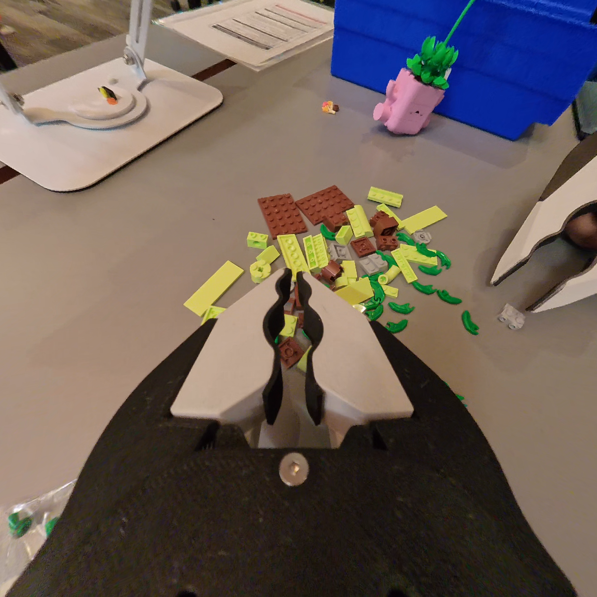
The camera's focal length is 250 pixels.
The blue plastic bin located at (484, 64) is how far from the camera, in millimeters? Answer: Somewhere near 276 mm.
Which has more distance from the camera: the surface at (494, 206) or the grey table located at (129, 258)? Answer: The surface at (494, 206) is farther.
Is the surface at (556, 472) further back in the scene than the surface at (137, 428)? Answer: yes
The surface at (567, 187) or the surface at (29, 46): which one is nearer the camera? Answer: The surface at (567, 187) is the nearer one.
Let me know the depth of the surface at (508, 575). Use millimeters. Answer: About 38 mm from the camera.
